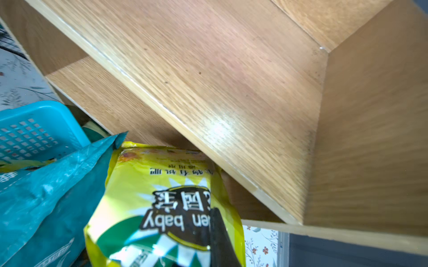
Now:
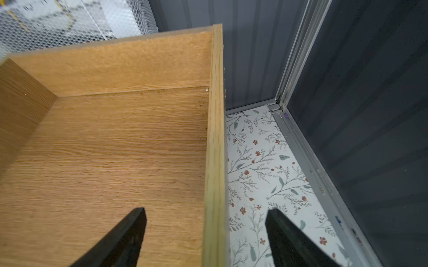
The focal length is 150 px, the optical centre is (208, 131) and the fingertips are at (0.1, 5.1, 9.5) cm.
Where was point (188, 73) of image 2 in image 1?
[325, 16]
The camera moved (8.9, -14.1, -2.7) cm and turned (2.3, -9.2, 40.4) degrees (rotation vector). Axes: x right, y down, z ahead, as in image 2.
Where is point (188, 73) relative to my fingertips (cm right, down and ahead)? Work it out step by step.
Same point in image 1: (325, 16)
Lens distortion: small
Without the rotation = (325, 16) rotated by (-2.3, 9.2, -40.4) degrees = (248, -43)
Parallax in y = -43 - 73 = -116 px
Pixels from centre = -43 - 131 = -174 px
Depth = (focal length * move down - pixels from centre * move ahead) / parallax = (150 * (-14.1) - (-174) * (-2.7)) / (-116) = (-2115 - 469.8) / (-116) = -2584.8 / (-116) = 22.3 cm
Right of the camera ~ -3.0 cm
Down from the camera ~ -8.0 cm
From the fingertips = (right, down, depth) - fingertips = (-3.0, -8.0, 22.3) - (0.1, 5.1, 9.5) = (-3.1, -13.1, 12.8) cm
Between the fingers? no
